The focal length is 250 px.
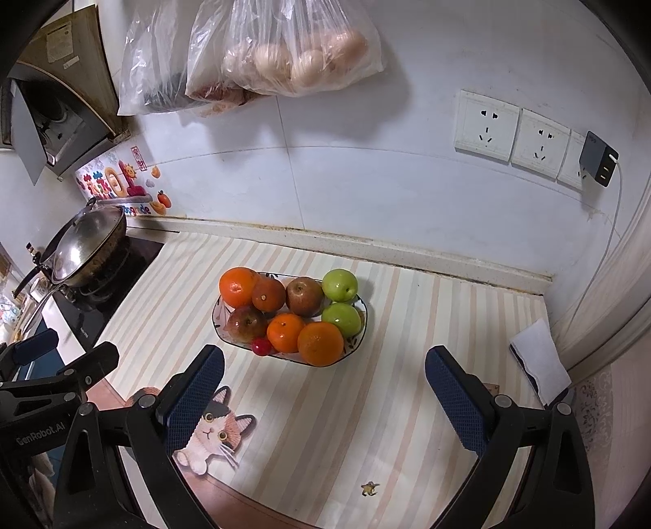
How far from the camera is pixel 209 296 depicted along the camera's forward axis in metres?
0.477

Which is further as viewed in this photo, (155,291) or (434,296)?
(155,291)

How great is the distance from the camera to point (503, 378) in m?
0.300

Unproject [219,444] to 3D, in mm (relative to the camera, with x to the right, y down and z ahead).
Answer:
(-154, 248, 287)

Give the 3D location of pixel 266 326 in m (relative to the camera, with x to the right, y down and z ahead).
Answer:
(-0.087, 0.075, 0.368)

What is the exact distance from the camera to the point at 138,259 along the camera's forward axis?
0.594 metres

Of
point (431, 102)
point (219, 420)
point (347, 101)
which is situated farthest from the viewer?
point (219, 420)

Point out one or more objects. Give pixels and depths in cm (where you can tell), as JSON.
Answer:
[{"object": "white folded cloth", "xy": [540, 362]}, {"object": "patterned oval plate", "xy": [218, 313], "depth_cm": 41.8}]

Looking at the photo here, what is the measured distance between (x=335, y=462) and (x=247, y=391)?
17.0 cm

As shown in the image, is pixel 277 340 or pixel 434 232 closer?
pixel 277 340

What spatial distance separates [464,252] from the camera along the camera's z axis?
0.405 m

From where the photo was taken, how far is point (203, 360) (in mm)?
93

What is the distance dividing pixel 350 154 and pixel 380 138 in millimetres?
53

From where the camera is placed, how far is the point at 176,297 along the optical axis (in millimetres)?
488

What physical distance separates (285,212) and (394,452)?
456mm

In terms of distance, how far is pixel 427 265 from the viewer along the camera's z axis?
17.60 inches

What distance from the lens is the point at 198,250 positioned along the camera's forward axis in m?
0.580

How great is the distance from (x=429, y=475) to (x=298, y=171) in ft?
1.668
